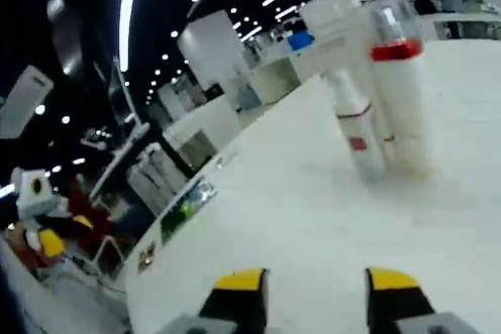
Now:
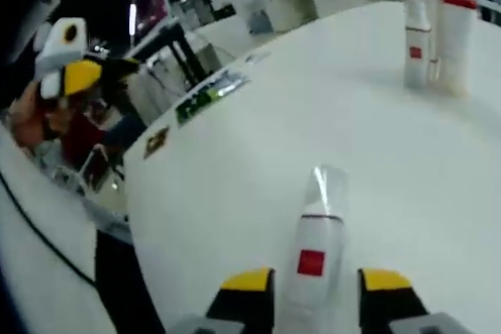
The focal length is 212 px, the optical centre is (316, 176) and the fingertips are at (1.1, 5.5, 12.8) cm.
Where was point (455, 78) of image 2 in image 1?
[416, 155]
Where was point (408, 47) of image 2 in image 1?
[348, 140]
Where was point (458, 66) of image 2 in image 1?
[416, 140]
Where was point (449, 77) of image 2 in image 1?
[410, 155]
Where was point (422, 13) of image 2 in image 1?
[352, 89]
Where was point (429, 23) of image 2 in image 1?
[365, 97]
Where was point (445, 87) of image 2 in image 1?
[408, 168]
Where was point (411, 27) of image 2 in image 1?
[343, 114]
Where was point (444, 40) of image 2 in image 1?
[392, 113]
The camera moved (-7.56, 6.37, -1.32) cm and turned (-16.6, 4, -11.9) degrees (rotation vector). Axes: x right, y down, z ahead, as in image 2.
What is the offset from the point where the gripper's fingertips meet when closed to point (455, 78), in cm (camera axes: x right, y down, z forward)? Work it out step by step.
Same point in image 1: (416, 155)
Lens distortion: too large to triangulate
Depth by eye ≈ 19.2 cm
Right of the camera ≈ 16.5 cm
Down from the camera ≈ -11.7 cm
From the fingertips = (right, down, depth) - fingertips = (16.5, -11.7, 19.2) - (1.1, 5.5, 12.8) = (15.4, -17.2, 6.4) cm
Between the fingers? no
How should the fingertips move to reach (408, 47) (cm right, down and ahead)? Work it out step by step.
Same point in image 1: (348, 140)
Lens distortion: too large to triangulate
Depth by eye ≈ 19.4 cm
Right of the camera ≈ 10.6 cm
Down from the camera ≈ -14.8 cm
From the fingertips = (right, down, depth) - fingertips = (10.6, -14.8, 19.4) - (1.1, 5.5, 12.8) = (9.5, -20.3, 6.6) cm
Between the fingers? no
